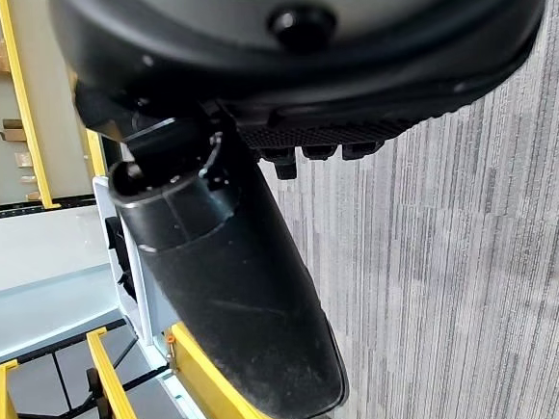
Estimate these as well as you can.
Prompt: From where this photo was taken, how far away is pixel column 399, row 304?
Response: 71.7 cm

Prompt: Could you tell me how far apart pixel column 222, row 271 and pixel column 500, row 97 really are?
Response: 59.9 cm

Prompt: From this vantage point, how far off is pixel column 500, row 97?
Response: 48.5 cm

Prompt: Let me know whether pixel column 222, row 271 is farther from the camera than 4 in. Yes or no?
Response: no

